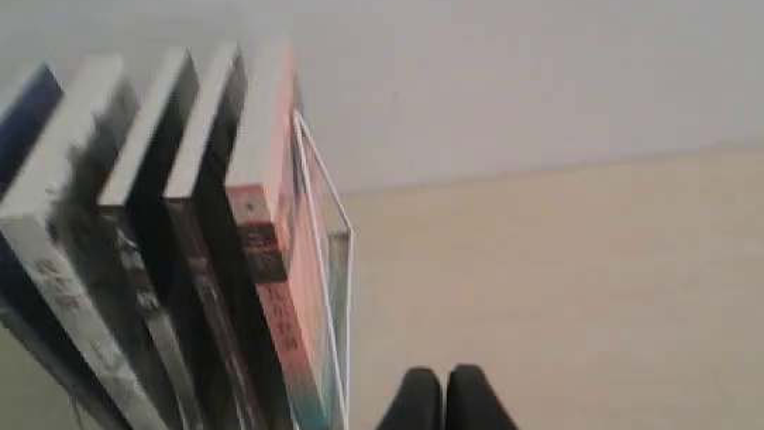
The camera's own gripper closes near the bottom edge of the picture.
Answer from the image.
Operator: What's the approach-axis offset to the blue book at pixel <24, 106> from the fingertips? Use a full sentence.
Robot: The remaining forward travel before the fingers are even with the blue book at pixel <24, 106> is 288 millimeters.
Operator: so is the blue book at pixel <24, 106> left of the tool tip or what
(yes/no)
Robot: Yes
